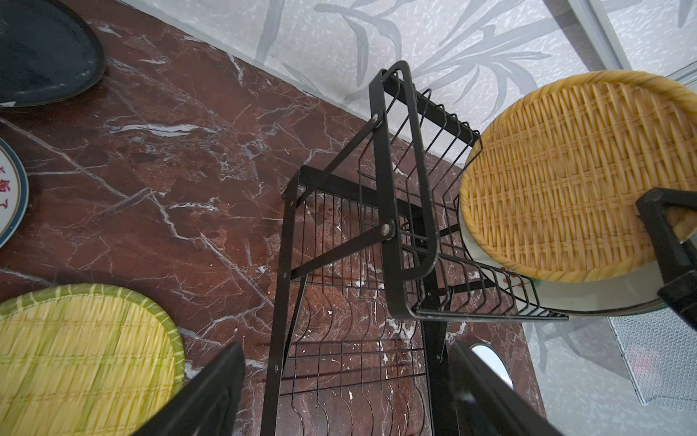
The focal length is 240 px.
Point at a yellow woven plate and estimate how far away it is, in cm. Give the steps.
Pixel: (596, 140)
Edge pixels: (578, 75), (578, 281)
Span in the image = 281 − 75 = 206 px
Actual span ≈ 18.1 cm
Distance = focal length × actual span / span in the image = 240 × 18.1 / 206 = 21.1 cm
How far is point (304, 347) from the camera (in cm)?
34.9
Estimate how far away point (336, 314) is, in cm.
39.3
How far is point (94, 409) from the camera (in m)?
0.222
